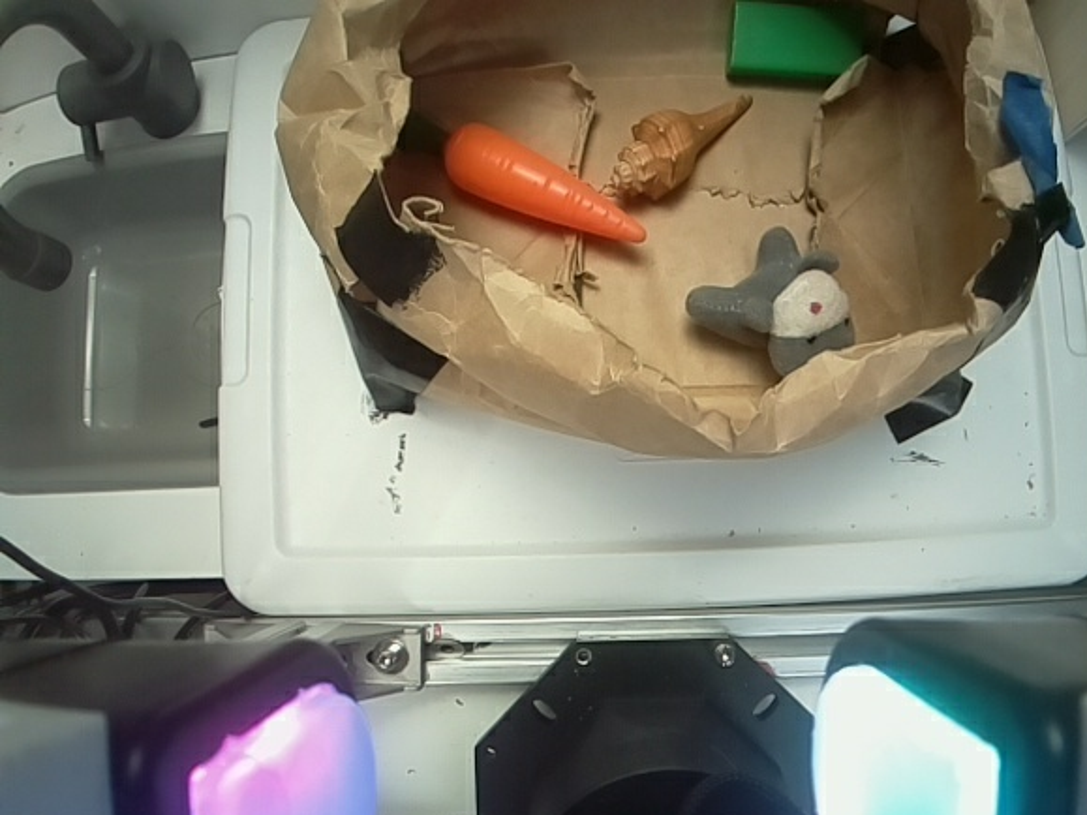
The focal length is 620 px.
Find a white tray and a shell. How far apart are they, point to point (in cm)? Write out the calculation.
White tray: at (658, 509), depth: about 27.6 cm
Shell: at (671, 143), depth: about 25.5 cm
Difference across the image: about 15.5 cm
Depth difference = 27.6 - 25.5 = 2.1 cm
Straight-line distance = sqrt(difference across the image^2 + depth difference^2) = sqrt(15.5^2 + 2.1^2) = 15.6 cm
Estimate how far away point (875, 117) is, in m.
0.28
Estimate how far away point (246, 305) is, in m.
0.29
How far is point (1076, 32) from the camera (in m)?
0.24
